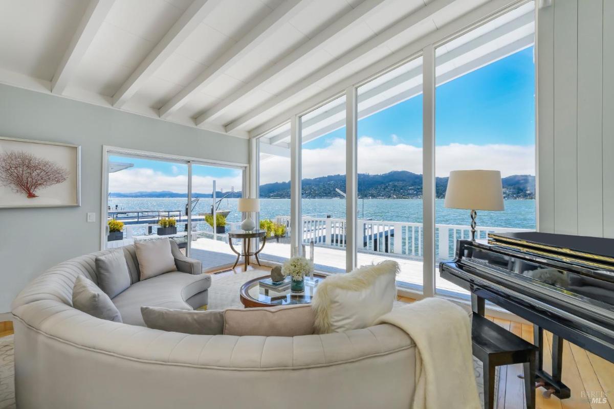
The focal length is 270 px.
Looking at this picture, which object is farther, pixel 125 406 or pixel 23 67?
pixel 23 67

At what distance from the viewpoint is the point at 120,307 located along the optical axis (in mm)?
2070

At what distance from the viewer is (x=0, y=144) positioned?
2744 millimetres

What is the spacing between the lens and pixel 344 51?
3.31 metres

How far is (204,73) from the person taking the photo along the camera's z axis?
128 inches

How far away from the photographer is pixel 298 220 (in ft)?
15.3

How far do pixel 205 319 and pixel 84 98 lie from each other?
3.63 meters

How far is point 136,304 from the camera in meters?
2.10

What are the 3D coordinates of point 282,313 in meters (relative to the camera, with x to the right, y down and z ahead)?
(-0.10, 0.45, 1.11)

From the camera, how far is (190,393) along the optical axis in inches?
32.8

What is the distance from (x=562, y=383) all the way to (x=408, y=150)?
2594 millimetres

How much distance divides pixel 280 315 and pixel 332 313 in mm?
218

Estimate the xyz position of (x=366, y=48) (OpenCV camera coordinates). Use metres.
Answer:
(0.70, -1.86, 3.19)

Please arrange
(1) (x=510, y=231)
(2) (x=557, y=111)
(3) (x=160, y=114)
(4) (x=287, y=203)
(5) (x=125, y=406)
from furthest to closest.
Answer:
(4) (x=287, y=203) → (3) (x=160, y=114) → (1) (x=510, y=231) → (2) (x=557, y=111) → (5) (x=125, y=406)

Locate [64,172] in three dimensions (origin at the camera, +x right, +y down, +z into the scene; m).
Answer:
(-2.82, -0.37, 3.12)

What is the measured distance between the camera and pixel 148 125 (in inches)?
154

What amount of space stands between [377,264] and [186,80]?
3.38 m

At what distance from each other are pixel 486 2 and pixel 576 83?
1207 mm

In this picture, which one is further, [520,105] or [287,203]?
[287,203]

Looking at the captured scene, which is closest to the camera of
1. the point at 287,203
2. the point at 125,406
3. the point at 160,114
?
the point at 125,406

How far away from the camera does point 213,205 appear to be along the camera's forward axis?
4801 millimetres

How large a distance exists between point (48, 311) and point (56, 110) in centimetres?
311

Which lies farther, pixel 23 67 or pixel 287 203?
pixel 287 203
